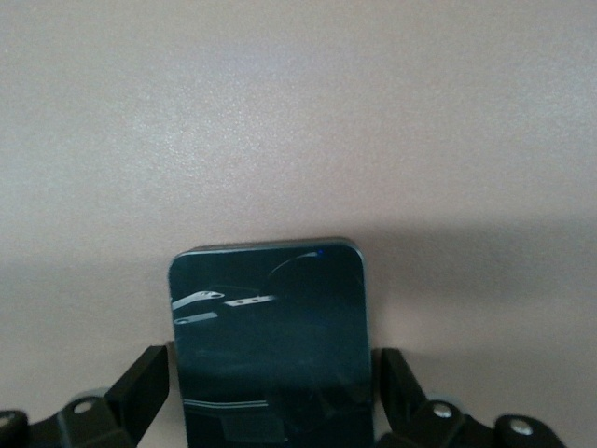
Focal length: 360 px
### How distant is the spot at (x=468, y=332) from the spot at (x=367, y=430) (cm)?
5.4 centimeters

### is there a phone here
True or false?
true

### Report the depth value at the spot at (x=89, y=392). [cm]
14.8 centimeters

